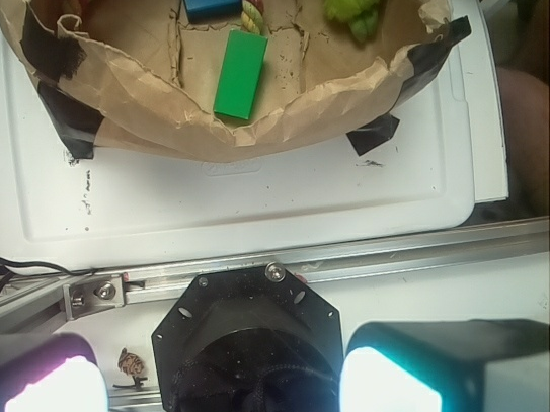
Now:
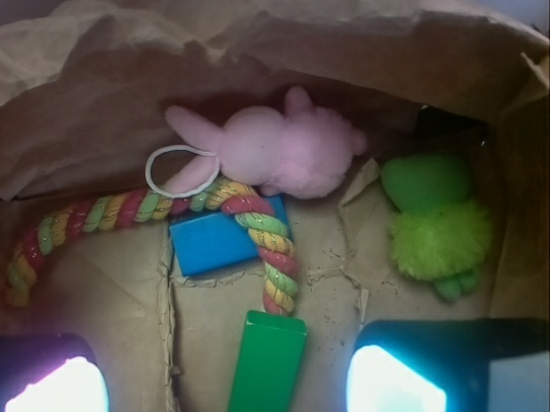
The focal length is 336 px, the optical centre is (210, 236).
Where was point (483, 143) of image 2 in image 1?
out of view
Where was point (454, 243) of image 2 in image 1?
out of view
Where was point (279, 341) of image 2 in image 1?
[249, 53]
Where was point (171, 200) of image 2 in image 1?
out of view
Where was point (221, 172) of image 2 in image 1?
out of view
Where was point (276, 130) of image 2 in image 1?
out of view
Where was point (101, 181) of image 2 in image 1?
out of view
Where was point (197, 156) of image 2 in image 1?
out of view
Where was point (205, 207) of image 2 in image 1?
out of view
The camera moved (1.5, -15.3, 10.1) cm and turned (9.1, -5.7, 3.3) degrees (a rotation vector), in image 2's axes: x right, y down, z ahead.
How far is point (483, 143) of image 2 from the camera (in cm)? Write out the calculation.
In image 1: out of view, so can't triangulate
Depth by eye: about 15.2 cm
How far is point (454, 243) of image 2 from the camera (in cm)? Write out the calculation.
In image 1: out of view, so can't triangulate
Depth by eye: about 14.1 cm
